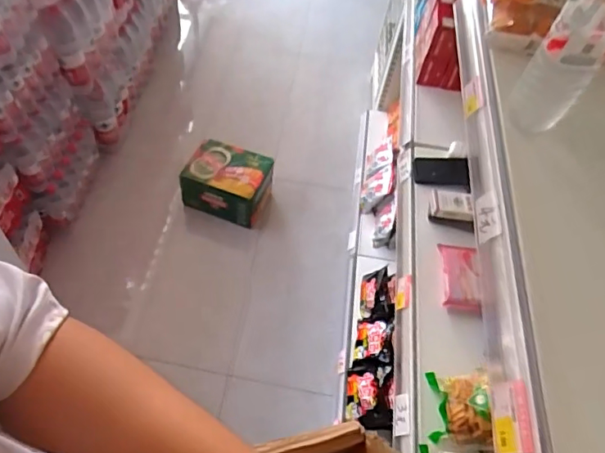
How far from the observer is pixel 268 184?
5.792ft

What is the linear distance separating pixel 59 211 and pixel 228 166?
583 mm

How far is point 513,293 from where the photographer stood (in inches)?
22.73

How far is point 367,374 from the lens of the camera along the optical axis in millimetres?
1361

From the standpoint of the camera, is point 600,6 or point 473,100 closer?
point 600,6

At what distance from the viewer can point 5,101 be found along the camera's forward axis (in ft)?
4.238

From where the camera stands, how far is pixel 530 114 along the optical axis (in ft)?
2.338

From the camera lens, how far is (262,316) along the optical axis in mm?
1674

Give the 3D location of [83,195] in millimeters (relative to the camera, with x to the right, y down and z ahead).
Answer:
(-771, -108, 1722)

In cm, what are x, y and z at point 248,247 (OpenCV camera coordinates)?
(-20.6, 7.8, 188.4)

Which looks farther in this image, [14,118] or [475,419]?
[14,118]

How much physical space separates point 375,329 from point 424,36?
0.785 meters

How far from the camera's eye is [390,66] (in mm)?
1905

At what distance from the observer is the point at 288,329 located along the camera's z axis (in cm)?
161.3

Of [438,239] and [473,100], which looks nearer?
[473,100]

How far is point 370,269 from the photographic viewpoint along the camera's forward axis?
5.193ft

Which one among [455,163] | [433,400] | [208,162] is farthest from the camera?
[208,162]

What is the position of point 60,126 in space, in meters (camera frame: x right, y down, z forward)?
(-0.768, -0.317, 1.541)

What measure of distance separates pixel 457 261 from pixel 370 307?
1.636ft

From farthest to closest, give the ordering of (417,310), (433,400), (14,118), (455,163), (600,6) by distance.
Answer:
(14,118)
(455,163)
(417,310)
(433,400)
(600,6)

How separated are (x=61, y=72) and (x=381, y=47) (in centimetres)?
120.4

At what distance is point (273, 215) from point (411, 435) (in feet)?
3.829

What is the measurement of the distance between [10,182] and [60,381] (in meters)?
1.193
